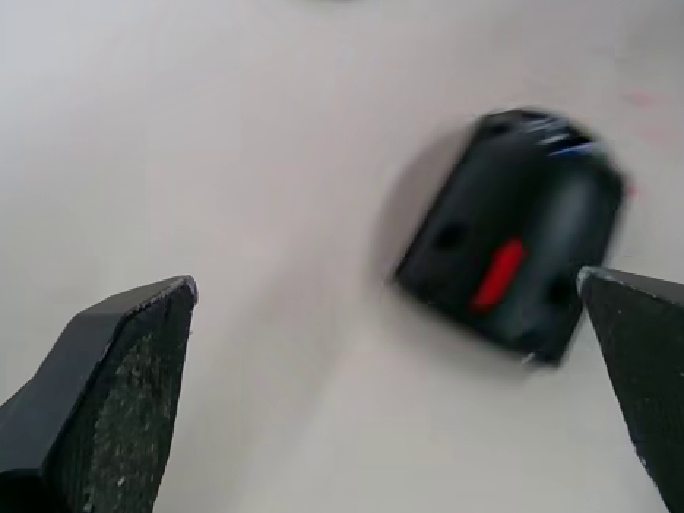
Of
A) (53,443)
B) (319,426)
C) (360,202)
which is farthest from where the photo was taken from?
(360,202)

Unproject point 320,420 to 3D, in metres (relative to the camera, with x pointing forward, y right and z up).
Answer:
(0.163, -0.006, -0.046)

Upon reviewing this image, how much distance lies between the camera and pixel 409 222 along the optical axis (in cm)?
20.5

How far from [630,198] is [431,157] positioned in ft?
0.257

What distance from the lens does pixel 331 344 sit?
177 mm

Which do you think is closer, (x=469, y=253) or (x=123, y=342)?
(x=123, y=342)

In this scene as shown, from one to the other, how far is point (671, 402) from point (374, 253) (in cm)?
12.5

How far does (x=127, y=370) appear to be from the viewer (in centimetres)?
7.1

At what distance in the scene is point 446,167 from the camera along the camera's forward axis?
219 millimetres

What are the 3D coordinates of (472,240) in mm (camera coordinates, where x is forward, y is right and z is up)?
(178, 40, 5)

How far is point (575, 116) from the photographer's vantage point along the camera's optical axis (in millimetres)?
237

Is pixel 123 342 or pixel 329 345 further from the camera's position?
pixel 329 345

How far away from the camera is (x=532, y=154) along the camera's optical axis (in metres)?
0.189

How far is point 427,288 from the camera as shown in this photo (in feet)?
0.584

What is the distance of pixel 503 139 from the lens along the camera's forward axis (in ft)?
0.643

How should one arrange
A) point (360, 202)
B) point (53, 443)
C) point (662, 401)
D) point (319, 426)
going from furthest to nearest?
point (360, 202) > point (319, 426) > point (662, 401) > point (53, 443)

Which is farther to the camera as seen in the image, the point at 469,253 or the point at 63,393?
the point at 469,253

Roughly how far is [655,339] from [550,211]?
103 mm

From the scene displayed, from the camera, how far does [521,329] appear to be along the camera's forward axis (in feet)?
0.548

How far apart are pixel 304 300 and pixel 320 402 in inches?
1.30

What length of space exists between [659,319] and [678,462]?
0.061ft

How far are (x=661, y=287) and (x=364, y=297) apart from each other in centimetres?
11.0

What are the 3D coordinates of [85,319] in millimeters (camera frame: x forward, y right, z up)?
(74, -33, -8)
